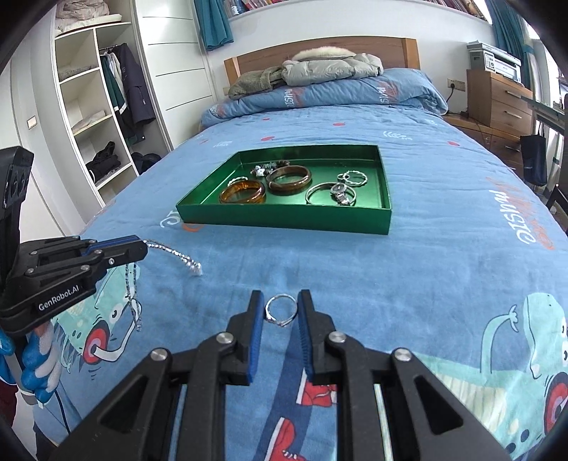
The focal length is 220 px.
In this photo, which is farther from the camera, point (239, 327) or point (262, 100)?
point (262, 100)

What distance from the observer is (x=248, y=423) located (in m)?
0.115

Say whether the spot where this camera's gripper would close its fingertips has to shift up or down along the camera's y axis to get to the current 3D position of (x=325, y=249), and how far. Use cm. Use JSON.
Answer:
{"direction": "up", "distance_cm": 2.5}

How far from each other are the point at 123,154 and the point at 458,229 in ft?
5.351

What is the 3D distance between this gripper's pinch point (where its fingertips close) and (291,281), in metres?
0.074

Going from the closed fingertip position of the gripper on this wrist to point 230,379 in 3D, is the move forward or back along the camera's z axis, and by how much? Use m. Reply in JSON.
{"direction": "back", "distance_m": 0.067}

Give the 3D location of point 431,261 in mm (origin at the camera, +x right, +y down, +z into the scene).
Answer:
(152, 23, 182)

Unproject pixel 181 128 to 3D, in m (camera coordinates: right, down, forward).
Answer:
(-0.766, -0.849, 1.402)

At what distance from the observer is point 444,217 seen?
0.225m

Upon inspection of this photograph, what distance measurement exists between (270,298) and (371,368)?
0.138m

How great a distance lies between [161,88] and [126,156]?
0.574m

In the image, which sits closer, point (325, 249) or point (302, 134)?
point (325, 249)

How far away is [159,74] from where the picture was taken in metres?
1.046

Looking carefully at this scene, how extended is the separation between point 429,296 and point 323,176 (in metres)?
0.260

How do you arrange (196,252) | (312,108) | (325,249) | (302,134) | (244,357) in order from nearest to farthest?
(244,357) → (325,249) → (196,252) → (302,134) → (312,108)

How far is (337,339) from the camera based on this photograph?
0.073 metres

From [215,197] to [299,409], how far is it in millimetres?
343

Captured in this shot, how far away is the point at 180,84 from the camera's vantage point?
4.151ft

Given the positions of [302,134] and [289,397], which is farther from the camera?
[302,134]

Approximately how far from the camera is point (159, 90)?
1.108m

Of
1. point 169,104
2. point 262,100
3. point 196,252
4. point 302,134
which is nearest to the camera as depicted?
point 196,252

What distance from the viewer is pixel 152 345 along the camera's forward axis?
0.587ft

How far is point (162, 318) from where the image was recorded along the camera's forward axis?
202 mm

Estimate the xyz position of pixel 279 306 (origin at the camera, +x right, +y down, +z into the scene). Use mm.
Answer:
(-1, 59, 184)

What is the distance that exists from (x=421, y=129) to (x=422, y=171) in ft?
1.259

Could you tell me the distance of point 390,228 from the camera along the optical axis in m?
0.231

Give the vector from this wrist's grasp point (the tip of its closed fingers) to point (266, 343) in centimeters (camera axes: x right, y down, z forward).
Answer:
(-1.3, 4.8, 3.2)
